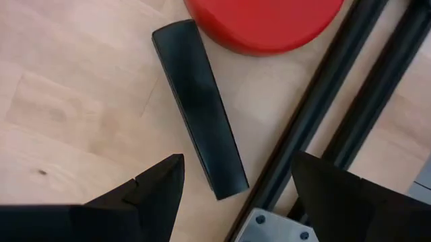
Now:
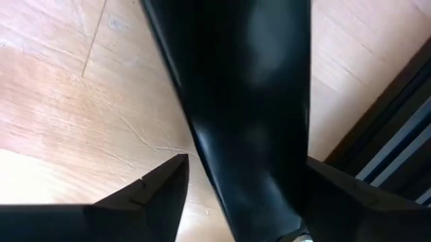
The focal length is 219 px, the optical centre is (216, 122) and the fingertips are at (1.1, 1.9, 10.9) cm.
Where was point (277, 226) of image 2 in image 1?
[236, 190]
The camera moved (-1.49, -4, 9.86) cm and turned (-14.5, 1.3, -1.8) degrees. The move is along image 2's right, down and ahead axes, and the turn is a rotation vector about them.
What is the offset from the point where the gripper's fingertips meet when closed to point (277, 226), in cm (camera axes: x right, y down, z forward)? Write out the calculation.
Same point in image 1: (236, 190)
Lens distortion: small
Corrected for the turn = (236, 190) rotated by (14.5, -1.3, 1.8) degrees = (229, 133)
Disparity in y = 133 - 226 = -93 px
Pixels from centre = 133 - 122 = 11 px
Depth = (focal length · move down - pixels from centre · move ahead) / disparity = (219 · (-4) - 11 · 9.86) / (-93) = (-876 - 108.46) / (-93) = -984.46 / (-93) = 10.6 cm
Right of the camera = (x - centre x) · depth / focal length = (277 - 216) · 10.6 / 219 = 3.0 cm
Down from the camera = (y - centre y) · depth / focal length = (226 - 122) · 10.6 / 219 = 5.0 cm
From the fingertips = (right, down, depth) - fingertips = (3.0, 5.0, 10.6) - (1.1, 1.9, 10.9) = (1.9, 3.1, -0.3) cm
Between the fingers? no
